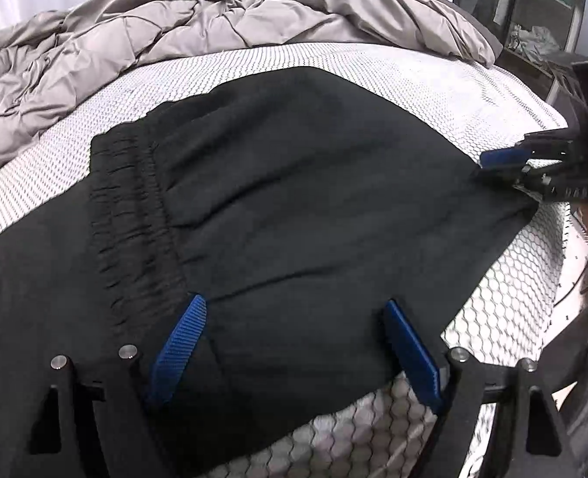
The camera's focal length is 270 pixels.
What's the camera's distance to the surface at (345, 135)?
Estimated at 188 mm.

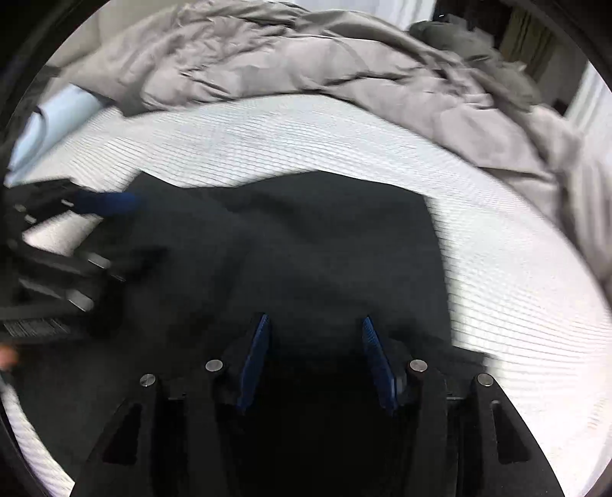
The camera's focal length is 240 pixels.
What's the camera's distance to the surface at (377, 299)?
Estimated at 144 mm.

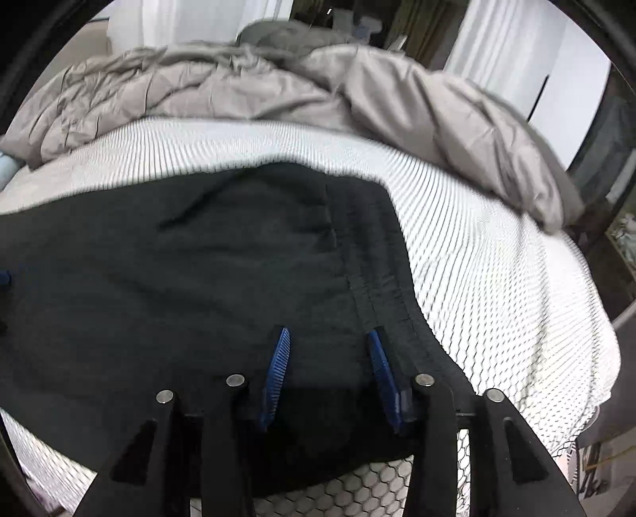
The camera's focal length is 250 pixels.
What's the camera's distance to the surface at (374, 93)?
Estimated at 388 mm.

